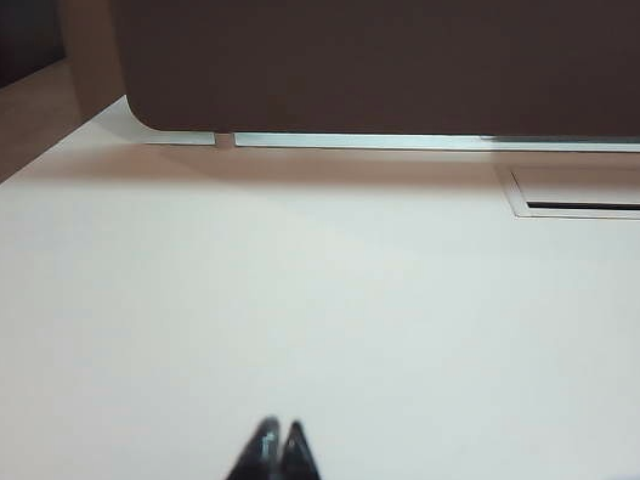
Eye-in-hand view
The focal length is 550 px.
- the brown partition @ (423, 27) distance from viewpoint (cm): 53.3
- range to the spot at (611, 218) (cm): 47.3
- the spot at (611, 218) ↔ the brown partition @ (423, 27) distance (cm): 25.0
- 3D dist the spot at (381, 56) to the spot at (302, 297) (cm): 29.0
